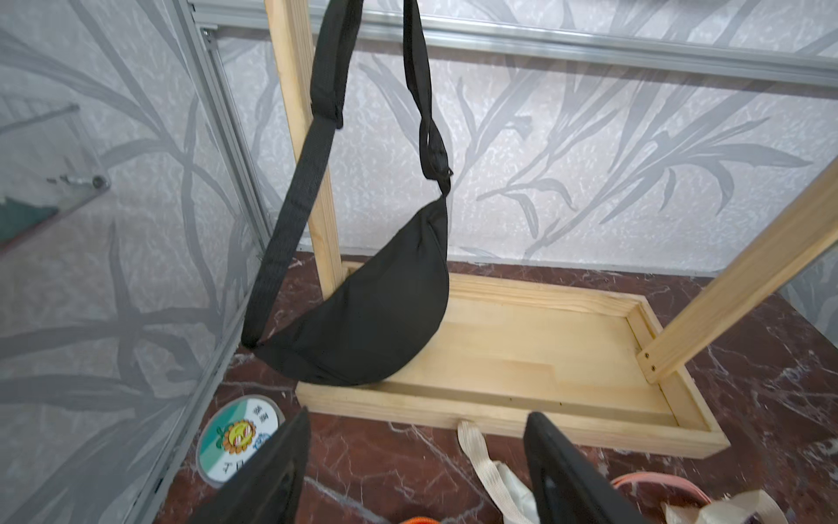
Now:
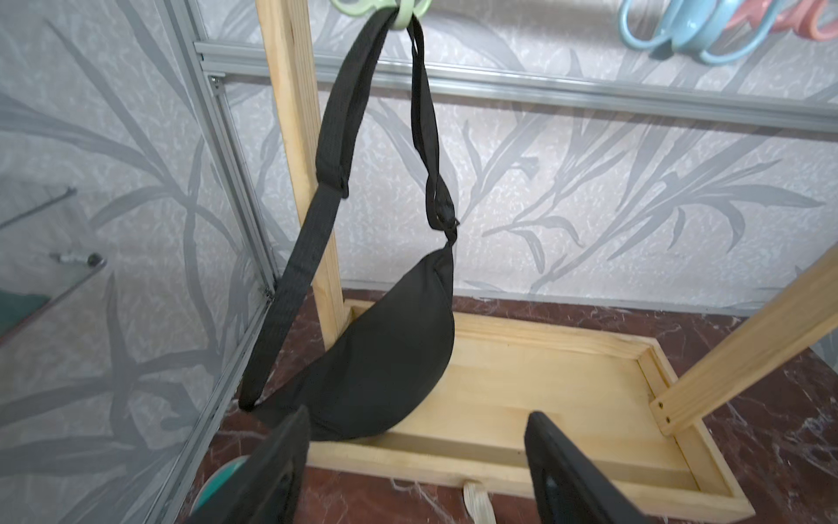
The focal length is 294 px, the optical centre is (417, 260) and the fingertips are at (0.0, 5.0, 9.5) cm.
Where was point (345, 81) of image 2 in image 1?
[336, 7]
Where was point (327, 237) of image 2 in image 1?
[323, 172]
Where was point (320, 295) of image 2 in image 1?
[317, 241]
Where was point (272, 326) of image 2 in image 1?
[271, 263]
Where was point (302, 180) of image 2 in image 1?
[297, 115]
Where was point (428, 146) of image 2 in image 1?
[420, 85]
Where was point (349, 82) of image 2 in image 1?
[340, 7]
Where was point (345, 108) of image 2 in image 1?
[338, 30]
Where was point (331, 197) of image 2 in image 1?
[326, 127]
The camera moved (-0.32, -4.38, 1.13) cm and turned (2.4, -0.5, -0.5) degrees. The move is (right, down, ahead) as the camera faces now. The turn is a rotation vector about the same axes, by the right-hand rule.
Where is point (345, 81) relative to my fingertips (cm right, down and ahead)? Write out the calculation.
In image 1: (336, 7)
Lens distortion: small
Without the rotation = (336, 7) rotated by (-2.4, 0.5, 0.5) degrees = (344, 28)
Disparity in y = 28 − 81 = -53 px
Pixels from centre = 28 − 260 = -232 px
Depth = (focal length × move down − pixels from centre × move ahead) / disparity = (294 × (-4.38) − (-232) × 1.13) / (-53) = (-1287.72 − (-262.16)) / (-53) = -1025.56 / (-53) = 19.4 cm
Right of the camera ≈ -4.7 cm
Down from the camera ≈ -11.1 cm
From the fingertips = (right, down, depth) − fingertips = (-4.7, -11.1, 19.4) − (0.0, 5.0, 9.5) = (-4.7, -16.1, 9.9) cm
Between the fingers? no
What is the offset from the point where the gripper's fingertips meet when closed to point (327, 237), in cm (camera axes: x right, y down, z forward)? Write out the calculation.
In image 1: (323, 172)
Lens distortion: small
Without the rotation = (323, 172) rotated by (-2.4, 0.5, 0.5) degrees = (328, 185)
Disparity in y = 185 − 237 = -52 px
Pixels from centre = 185 − 260 = -75 px
Depth = (focal length × move down − pixels from centre × move ahead) / disparity = (294 × (-4.38) − (-75) × 1.13) / (-52) = (-1287.72 − (-84.75)) / (-52) = -1202.97 / (-52) = 23.1 cm
Right of the camera = (x − centre x) × depth / focal length = (327 − 417) × 23.1 / 294 = -7.1 cm
Down from the camera = (y − centre y) × depth / focal length = (237 − 260) × 23.1 / 294 = -1.8 cm
From the fingertips = (right, down, depth) − fingertips = (-7.1, -1.8, 23.1) − (0.0, 5.0, 9.5) = (-7.1, -6.8, 13.6) cm
Between the fingers? no
